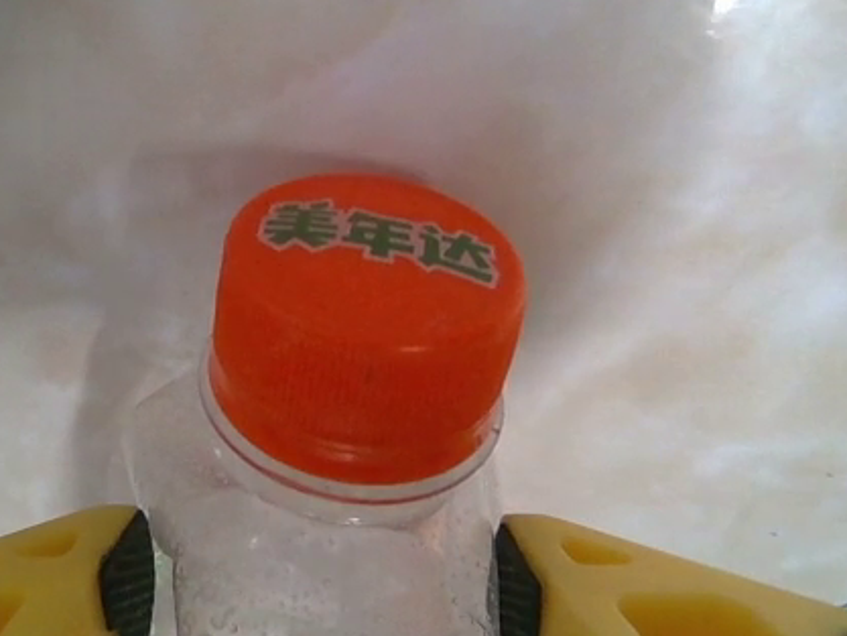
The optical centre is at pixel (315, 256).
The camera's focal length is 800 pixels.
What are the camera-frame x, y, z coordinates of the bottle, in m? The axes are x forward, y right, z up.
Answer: (0.072, 0.000, -0.020)
